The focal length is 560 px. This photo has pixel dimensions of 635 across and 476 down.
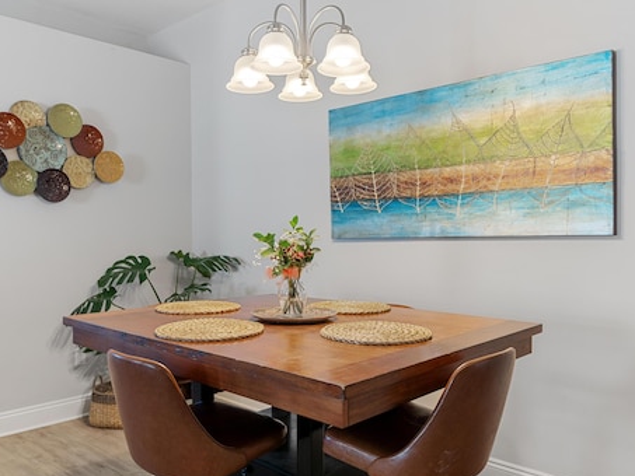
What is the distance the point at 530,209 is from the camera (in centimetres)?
237

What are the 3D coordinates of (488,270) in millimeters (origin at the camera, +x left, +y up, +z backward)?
(-777, -149, -2554)

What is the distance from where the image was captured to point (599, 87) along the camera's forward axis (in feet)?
7.12

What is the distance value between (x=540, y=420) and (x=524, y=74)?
1480mm

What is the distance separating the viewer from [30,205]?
336 cm

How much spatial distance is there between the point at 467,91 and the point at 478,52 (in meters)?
0.19

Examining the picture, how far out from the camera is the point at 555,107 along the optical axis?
7.49 feet

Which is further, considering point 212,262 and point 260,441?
point 212,262

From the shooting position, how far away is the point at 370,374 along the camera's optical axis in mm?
1303

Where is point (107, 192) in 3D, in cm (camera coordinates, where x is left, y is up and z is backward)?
(140, 31, -372)

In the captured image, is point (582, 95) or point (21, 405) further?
point (21, 405)

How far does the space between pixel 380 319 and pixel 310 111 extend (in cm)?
161

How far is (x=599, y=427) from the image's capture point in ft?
7.39

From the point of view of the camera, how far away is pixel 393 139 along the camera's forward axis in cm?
285

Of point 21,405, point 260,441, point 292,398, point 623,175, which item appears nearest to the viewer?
point 292,398

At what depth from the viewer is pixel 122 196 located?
3803 mm

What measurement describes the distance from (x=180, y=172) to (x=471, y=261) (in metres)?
2.37

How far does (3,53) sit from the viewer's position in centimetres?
323

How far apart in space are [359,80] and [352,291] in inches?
51.7

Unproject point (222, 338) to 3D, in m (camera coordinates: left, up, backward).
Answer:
(0.29, -0.30, -1.69)

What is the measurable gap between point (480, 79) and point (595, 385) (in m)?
1.39

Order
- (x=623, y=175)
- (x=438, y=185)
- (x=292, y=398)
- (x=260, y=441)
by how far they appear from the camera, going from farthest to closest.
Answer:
(x=438, y=185)
(x=623, y=175)
(x=260, y=441)
(x=292, y=398)

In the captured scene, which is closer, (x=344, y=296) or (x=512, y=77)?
(x=512, y=77)
